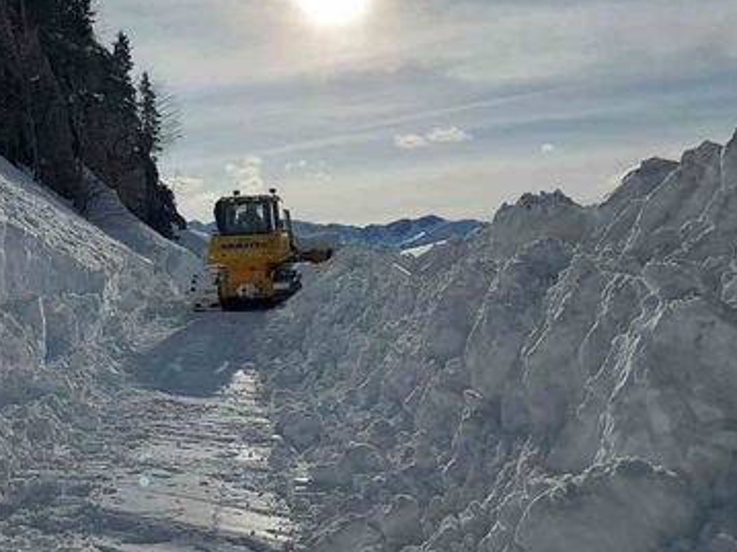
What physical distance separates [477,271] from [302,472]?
2.74 meters

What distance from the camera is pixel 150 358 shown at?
1543cm

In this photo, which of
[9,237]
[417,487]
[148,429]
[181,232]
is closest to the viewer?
[417,487]

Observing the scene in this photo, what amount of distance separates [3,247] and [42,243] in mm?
3661

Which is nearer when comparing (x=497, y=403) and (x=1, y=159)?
(x=497, y=403)

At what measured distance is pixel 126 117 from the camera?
57.4 metres

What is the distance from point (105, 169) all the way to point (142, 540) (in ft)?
153

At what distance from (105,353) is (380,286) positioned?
469cm

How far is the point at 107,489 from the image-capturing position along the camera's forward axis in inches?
293

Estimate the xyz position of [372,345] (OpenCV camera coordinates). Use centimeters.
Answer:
(4, 87, 1147)

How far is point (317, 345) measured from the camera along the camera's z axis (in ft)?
47.9

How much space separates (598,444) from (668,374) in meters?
0.62

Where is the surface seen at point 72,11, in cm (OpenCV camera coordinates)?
(-1778, -1600, 5265)

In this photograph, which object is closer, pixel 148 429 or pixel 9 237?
pixel 148 429

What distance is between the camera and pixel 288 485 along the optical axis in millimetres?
7872

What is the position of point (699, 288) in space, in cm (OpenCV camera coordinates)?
(191, 7, 560)

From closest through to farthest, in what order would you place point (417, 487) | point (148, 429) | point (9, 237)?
point (417, 487), point (148, 429), point (9, 237)

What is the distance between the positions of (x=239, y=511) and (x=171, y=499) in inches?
24.4

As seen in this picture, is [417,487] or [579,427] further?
[417,487]

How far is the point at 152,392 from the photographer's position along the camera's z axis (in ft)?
40.3

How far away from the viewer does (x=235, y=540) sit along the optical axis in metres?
6.49

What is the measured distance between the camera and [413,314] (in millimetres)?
11346

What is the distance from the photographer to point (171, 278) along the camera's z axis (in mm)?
37399
